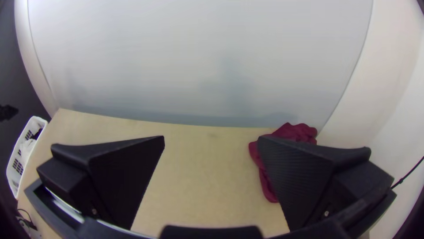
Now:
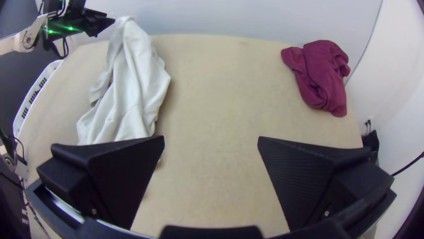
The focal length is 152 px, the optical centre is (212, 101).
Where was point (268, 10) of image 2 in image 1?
[239, 89]
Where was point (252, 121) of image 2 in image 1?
[221, 220]
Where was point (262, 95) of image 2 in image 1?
[229, 197]
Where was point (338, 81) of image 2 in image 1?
hidden
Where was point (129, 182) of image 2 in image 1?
on the gripper
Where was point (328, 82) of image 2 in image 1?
hidden
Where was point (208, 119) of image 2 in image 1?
[188, 220]
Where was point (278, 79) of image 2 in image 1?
[244, 177]
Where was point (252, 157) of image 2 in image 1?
out of view
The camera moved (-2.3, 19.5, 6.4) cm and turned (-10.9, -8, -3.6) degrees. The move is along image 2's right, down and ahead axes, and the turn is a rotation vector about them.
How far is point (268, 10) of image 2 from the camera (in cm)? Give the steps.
Same point in image 1: (239, 89)
Lens distortion: too large to triangulate
Estimated depth ≈ 45.9 cm
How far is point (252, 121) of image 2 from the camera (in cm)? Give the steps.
Same point in image 1: (221, 220)
Lens distortion: too large to triangulate
Estimated depth ≈ 26.4 cm
